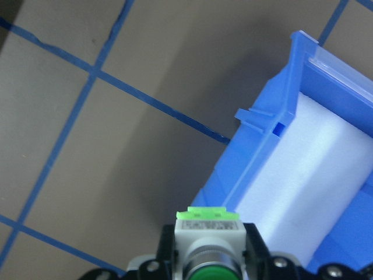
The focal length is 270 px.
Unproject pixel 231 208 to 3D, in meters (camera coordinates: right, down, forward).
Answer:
(0.036, 0.058, 0.228)

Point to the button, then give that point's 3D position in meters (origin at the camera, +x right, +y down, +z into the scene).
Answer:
(206,239), at (0.009, 0.053, 0.144)

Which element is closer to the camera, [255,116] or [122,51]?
[255,116]

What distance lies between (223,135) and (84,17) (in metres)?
0.227

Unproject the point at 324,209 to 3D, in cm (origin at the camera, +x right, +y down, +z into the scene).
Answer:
(19.1, 9.8, 37.8)

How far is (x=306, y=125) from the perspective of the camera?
0.355 metres

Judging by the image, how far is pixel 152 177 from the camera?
367 millimetres

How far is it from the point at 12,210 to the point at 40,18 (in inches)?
9.97

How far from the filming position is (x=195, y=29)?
0.336m

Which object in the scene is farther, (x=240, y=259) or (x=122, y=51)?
(x=122, y=51)

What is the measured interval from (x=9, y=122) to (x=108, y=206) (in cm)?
16.8

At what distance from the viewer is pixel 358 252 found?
0.333 meters

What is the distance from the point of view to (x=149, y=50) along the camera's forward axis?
13.29 inches

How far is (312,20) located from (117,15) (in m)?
0.243

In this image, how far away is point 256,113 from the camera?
30.0 centimetres

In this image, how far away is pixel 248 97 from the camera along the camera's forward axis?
0.354m

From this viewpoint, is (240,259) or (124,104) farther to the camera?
(124,104)

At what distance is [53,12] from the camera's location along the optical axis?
324 mm
